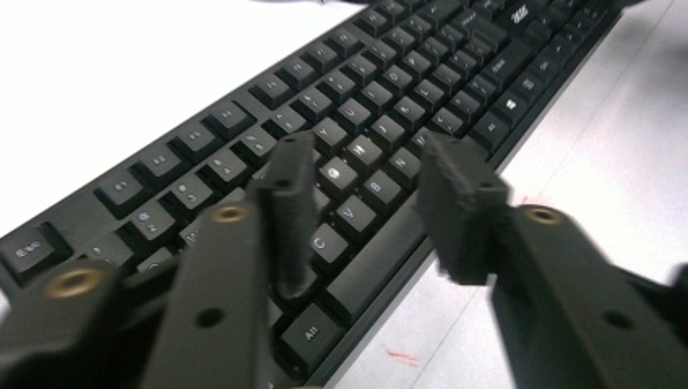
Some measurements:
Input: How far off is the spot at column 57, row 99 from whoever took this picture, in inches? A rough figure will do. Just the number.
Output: 7
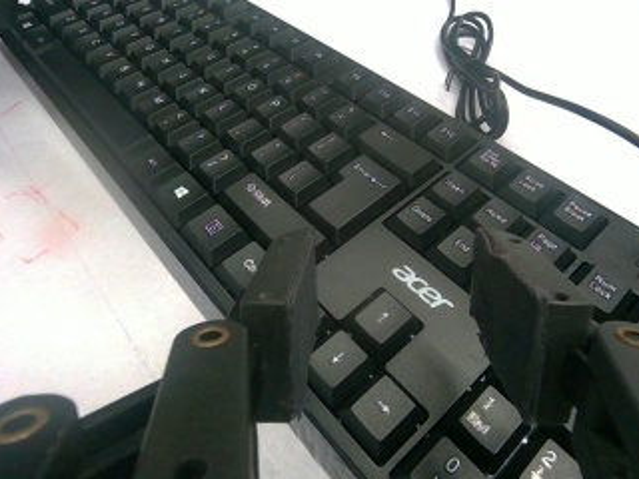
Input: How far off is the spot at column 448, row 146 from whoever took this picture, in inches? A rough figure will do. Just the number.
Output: 7
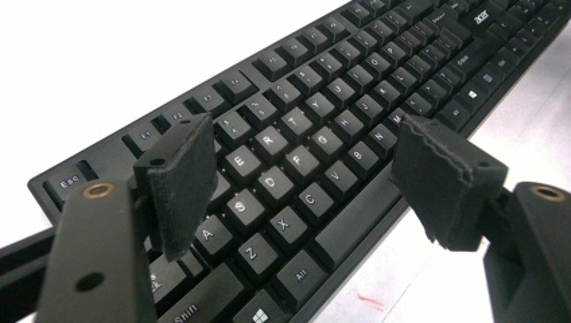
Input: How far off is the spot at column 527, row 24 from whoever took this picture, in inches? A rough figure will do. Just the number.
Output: 10
